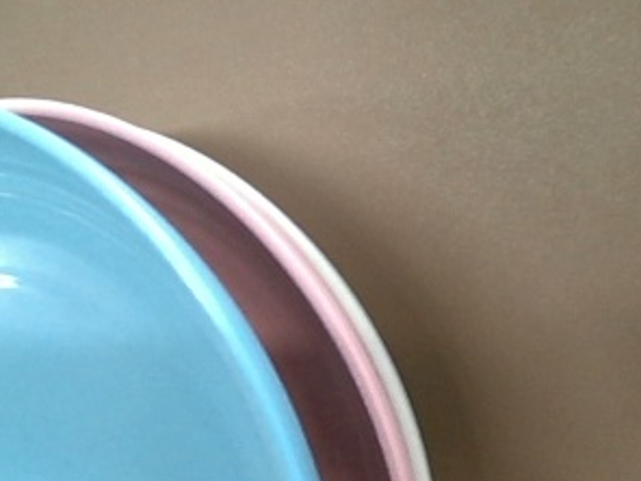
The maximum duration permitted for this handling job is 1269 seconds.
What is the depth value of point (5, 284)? 0.186 m
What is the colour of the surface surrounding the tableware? Brown
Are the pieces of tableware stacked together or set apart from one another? They are stacked together, one upon another.
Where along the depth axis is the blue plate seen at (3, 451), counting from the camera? 0.194 m
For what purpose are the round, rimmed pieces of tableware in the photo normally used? They are normally used for holding or serving food.
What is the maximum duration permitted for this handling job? The maximum permitted duration is 1269 seconds.
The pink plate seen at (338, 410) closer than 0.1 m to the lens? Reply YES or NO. NO
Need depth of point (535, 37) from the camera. 0.184 m
